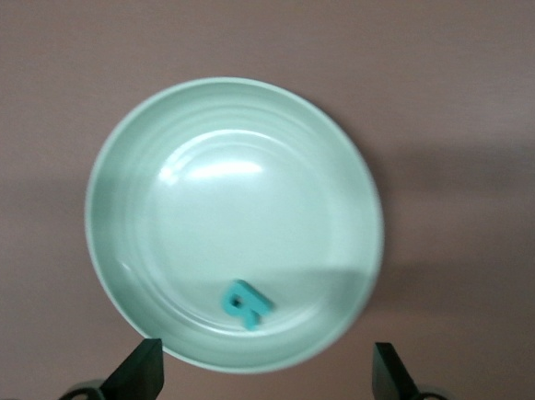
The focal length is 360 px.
Prompt: Looking at this photo, what's the depth of the teal letter? Round it.
Response: Roughly 0.26 m

Prompt: Looking at this photo, what's the depth of the mint plate? Round it.
Response: Roughly 0.25 m

Prompt: To grasp the teal letter, what opening width is needed? Round it.
Response: Roughly 0.03 m

